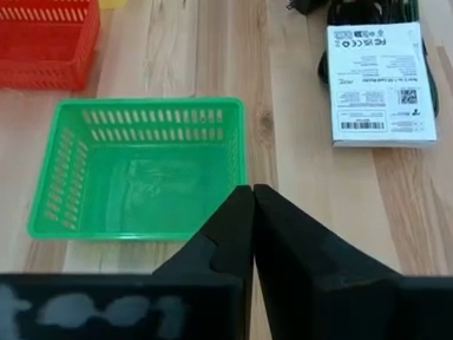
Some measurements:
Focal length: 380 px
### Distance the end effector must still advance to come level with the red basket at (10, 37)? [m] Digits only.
0.329

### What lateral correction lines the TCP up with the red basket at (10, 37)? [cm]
left by 24.2

